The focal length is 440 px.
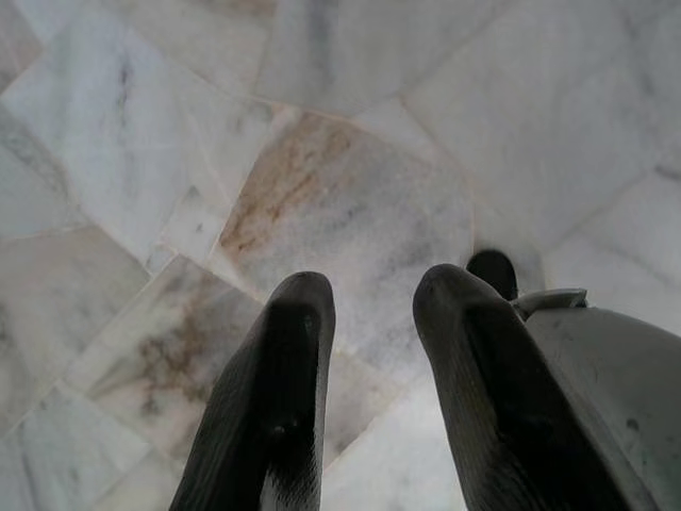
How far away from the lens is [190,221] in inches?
29.72

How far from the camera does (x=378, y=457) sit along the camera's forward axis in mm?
700

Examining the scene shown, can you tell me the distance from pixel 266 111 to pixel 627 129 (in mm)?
547

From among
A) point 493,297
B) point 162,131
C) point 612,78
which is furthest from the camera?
point 162,131

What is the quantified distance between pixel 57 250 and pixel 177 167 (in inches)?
11.70

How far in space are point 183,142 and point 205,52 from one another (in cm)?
15.7

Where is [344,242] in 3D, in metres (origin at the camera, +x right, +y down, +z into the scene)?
(-0.004, -0.023, 0.701)

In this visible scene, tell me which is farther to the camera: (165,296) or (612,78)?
(165,296)

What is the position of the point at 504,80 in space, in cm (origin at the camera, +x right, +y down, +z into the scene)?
(23.7, -26.5, 65.3)

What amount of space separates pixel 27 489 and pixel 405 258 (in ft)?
2.847

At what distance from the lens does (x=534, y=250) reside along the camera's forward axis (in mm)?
644

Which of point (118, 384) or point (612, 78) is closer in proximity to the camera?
point (612, 78)

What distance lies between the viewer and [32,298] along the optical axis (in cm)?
83.9

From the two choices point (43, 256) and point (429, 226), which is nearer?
point (429, 226)

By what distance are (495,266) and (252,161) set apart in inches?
16.65

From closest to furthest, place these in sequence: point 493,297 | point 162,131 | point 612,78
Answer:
point 493,297, point 612,78, point 162,131

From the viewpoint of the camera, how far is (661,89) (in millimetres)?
615

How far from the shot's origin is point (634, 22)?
622 millimetres

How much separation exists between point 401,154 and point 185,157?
372 millimetres

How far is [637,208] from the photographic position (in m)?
0.621

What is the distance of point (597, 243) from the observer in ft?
2.069

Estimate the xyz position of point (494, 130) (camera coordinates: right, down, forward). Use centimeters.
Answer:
(22.2, -19.0, 65.5)

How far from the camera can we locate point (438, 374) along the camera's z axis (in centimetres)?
9.9
